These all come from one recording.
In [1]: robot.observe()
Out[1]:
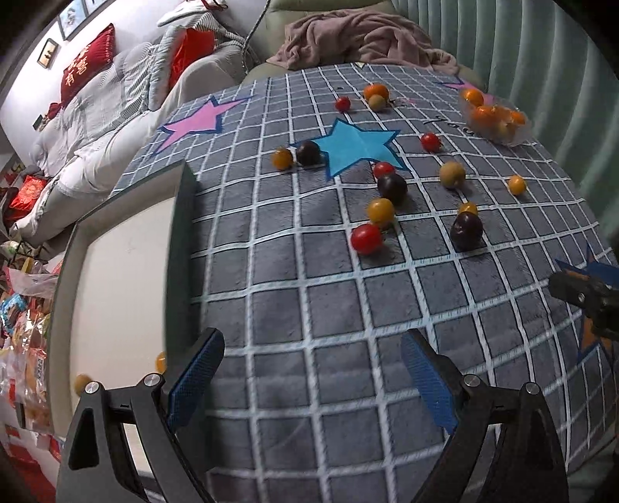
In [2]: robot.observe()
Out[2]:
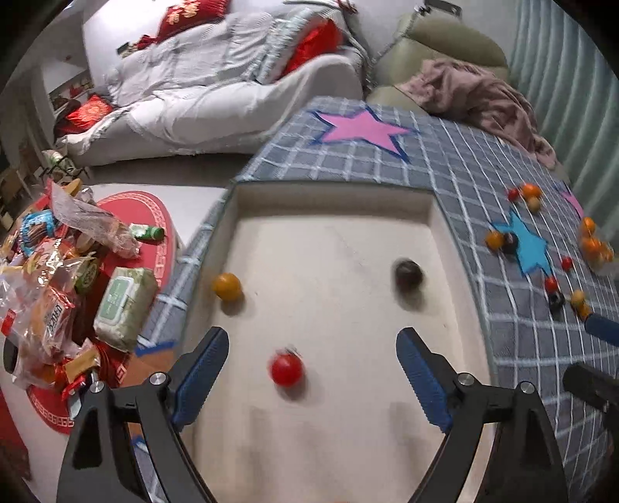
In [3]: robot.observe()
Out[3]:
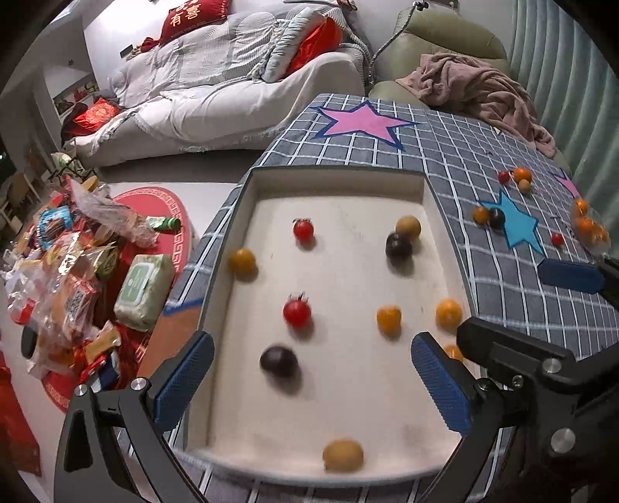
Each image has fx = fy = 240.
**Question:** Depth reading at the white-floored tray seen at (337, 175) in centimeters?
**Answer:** It's roughly 26.0 cm from the lens.

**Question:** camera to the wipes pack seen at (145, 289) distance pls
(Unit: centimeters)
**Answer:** Its depth is about 36.9 cm.

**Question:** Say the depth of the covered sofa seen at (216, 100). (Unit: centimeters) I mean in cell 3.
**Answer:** Maybe 88.2 cm.

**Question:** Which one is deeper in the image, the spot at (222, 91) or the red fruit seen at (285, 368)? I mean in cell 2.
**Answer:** Probably the spot at (222, 91).

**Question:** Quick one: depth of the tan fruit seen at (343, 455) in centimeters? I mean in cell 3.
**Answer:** Estimated at 11.5 cm.

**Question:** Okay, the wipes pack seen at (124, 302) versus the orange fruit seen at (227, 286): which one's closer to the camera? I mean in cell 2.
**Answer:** The orange fruit is closest.

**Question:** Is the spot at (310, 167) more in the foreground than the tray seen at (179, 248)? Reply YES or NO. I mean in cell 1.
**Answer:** NO

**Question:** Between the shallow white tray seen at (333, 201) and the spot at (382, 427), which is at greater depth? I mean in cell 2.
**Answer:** I think the shallow white tray seen at (333, 201).

